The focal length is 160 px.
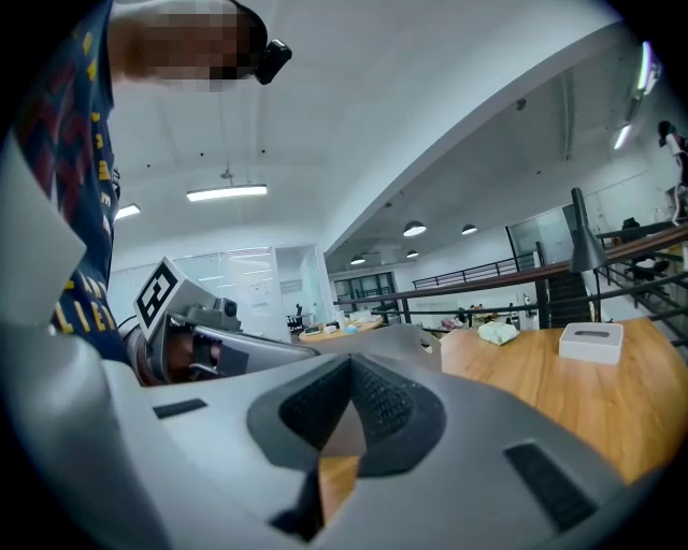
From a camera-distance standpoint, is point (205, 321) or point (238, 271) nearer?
point (205, 321)

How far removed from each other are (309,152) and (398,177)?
1898mm

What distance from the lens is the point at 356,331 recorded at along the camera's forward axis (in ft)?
4.755

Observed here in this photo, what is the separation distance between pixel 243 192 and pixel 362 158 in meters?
1.778

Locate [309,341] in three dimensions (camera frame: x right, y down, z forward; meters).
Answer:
(-0.407, 0.668, 1.475)

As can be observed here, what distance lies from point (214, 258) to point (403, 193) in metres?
4.547

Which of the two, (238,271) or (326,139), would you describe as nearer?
(326,139)

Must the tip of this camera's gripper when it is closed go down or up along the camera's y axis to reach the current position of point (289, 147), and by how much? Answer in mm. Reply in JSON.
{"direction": "up", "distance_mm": 2151}

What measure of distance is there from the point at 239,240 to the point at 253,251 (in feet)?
1.246

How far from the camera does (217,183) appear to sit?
88.56 inches

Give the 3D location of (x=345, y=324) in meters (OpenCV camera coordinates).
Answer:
(-0.056, 0.552, 1.648)

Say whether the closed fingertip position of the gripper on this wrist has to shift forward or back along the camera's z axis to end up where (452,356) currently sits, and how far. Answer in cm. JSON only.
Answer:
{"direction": "forward", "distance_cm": 48.3}

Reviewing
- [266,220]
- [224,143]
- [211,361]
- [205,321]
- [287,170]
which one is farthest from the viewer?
[266,220]

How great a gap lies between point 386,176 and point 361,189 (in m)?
0.535

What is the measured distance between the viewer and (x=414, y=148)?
121.8cm

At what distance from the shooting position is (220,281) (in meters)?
2.585

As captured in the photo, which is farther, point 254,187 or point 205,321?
point 254,187

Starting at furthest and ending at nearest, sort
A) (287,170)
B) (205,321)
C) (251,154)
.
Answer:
1. (287,170)
2. (251,154)
3. (205,321)

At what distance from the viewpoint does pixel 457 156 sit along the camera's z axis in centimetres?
263.7

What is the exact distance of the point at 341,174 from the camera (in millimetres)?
2510

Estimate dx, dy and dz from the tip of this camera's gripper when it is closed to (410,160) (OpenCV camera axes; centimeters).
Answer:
(56.1, -110.4, 118.6)

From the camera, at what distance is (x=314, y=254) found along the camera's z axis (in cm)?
358.5

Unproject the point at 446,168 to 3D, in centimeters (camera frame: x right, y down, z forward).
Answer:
(218.3, -238.7, 300.3)

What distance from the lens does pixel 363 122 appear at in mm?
1745

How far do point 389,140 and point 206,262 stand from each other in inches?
141.64

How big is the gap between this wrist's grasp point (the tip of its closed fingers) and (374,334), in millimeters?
416

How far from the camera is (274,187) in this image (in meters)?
2.848
